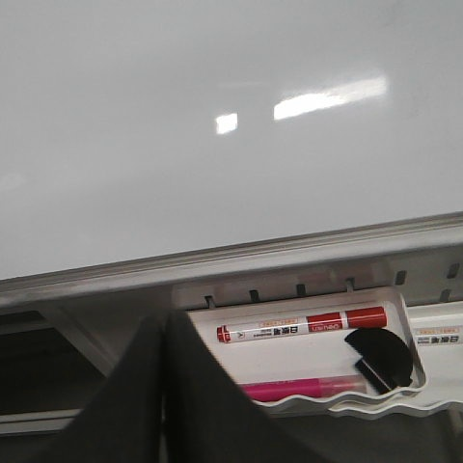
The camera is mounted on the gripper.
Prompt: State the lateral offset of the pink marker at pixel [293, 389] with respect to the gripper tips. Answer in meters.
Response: Close to 0.111m to the right.

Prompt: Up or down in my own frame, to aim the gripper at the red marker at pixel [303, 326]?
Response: You'd move down.

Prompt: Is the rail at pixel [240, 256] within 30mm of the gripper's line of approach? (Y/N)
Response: N

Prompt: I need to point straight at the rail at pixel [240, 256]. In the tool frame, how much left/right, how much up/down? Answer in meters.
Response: Move 0.049m to the right and 0.053m down.

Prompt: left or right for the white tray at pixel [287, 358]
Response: I'd say right.

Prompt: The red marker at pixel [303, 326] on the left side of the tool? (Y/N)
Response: N

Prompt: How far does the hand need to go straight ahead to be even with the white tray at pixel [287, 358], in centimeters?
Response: About 24.7cm.

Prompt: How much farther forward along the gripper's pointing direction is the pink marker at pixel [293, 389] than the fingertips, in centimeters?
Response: Around 22.6cm to go.

